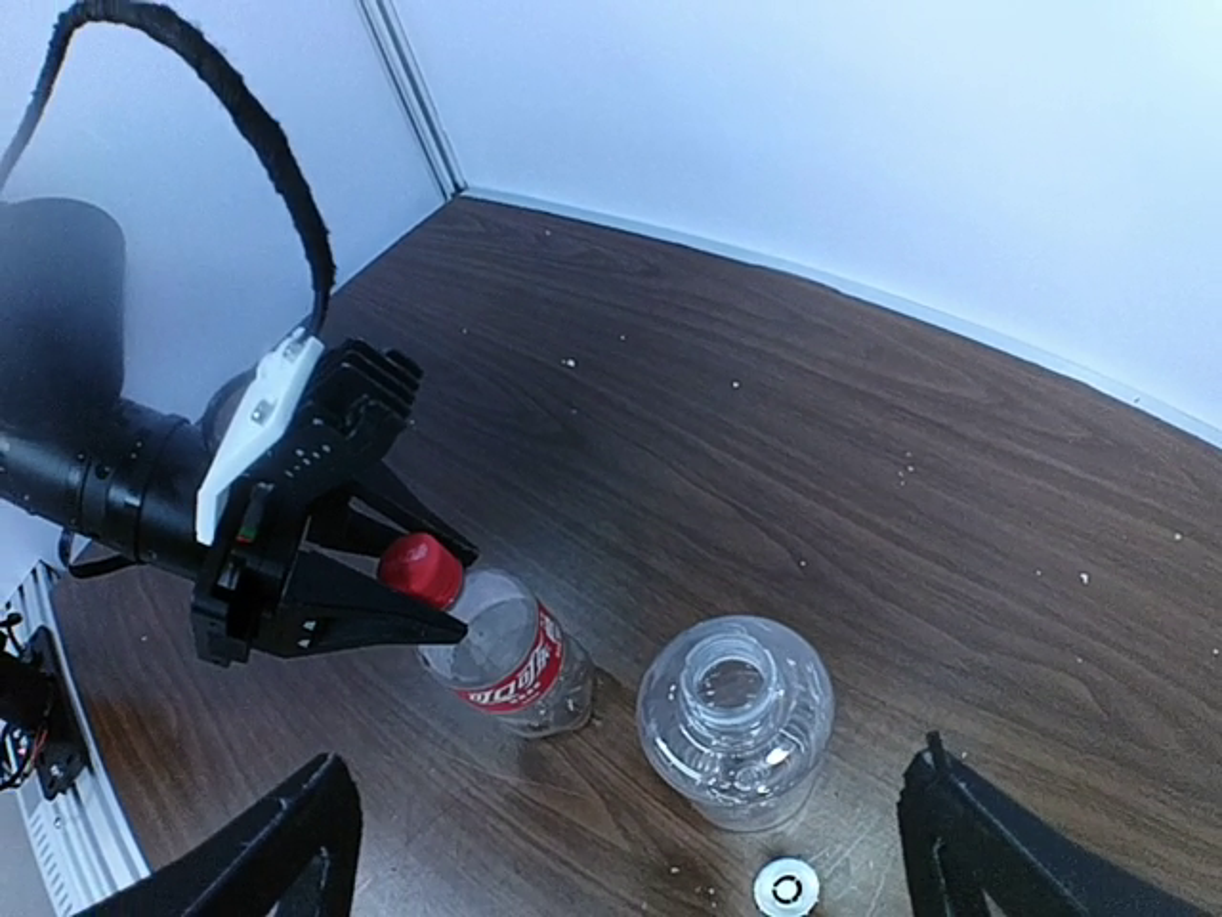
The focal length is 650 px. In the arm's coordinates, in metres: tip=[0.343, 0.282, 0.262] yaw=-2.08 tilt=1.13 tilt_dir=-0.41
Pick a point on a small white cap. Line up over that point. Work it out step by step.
Small white cap: pixel (787, 883)
Where the gripper would land: (737, 874)
Error right in the image ≈ 0.024 m
Error up in the image ≈ -0.008 m
Image right, in the arm's axes = (cos(yaw), sin(yaw)) = (cos(-2.08), sin(-2.08)) = (-0.487, -0.873)
Image up, in the arm's axes = (-sin(yaw), cos(yaw)) = (0.873, -0.487)
Move = error right × image right + error up × image up = 0.024 × (-0.487, -0.873) + (-0.008) × (0.873, -0.487) = (-0.019, -0.017) m
Target = tip + move = (0.343, 0.282) + (-0.019, -0.017) = (0.324, 0.265) m
Length of the move = √((-0.019)² + (-0.017)²) = 0.025 m
Lined up already (within 0.02 m)? 0.025 ≥ 0.02, so no
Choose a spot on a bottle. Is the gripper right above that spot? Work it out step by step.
Bottle: pixel (736, 707)
Where the gripper would land: (737, 874)
Error right in the image ≈ 0.012 m
Error up in the image ≈ 0.041 m
Image right, in the arm's axes = (cos(yaw), sin(yaw)) = (cos(-2.08), sin(-2.08)) = (-0.487, -0.873)
Image up, in the arm's axes = (-sin(yaw), cos(yaw)) = (0.873, -0.487)
Move = error right × image right + error up × image up = 0.012 × (-0.487, -0.873) + 0.041 × (0.873, -0.487) = (0.030, -0.030) m
Target = tip + move = (0.343, 0.282) + (0.030, -0.030) = (0.373, 0.252) m
Length of the move = √(0.030² + (-0.030)²) = 0.042 m
Lined up (within 0.02 m)? 0.042 ≥ 0.02, so no
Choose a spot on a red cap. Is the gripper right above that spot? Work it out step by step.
Red cap: pixel (417, 564)
Where the gripper would land: (737, 874)
Error right in the image ≈ -0.100 m
Error up in the image ≈ 0.105 m
Image right, in the arm's axes = (cos(yaw), sin(yaw)) = (cos(-2.08), sin(-2.08)) = (-0.487, -0.873)
Image up, in the arm's axes = (-sin(yaw), cos(yaw)) = (0.873, -0.487)
Move = error right × image right + error up × image up = -0.100 × (-0.487, -0.873) + 0.105 × (0.873, -0.487) = (0.140, 0.036) m
Target = tip + move = (0.343, 0.282) + (0.140, 0.036) = (0.483, 0.318) m
Length of the move = √(0.140² + 0.036²) = 0.145 m
Lined up (within 0.02 m)? 0.145 ≥ 0.02, so no
